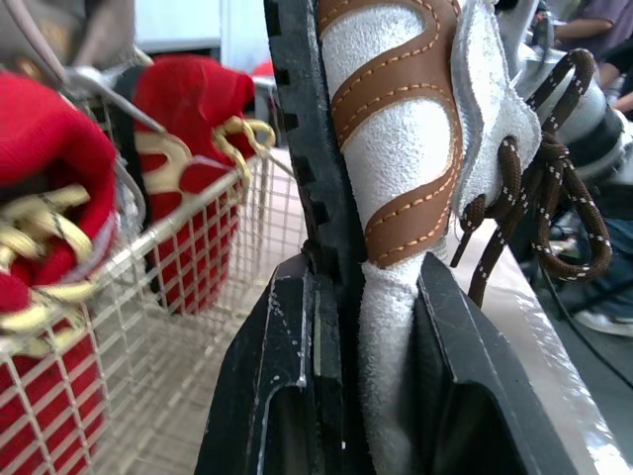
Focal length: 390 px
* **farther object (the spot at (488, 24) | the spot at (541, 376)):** The spot at (541, 376)
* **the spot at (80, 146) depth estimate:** 116 millimeters
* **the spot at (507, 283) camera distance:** 424 millimeters
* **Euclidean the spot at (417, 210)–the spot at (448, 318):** 19 millimeters
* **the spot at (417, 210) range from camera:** 69 millimeters
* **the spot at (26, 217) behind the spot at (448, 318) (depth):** 51 millimeters
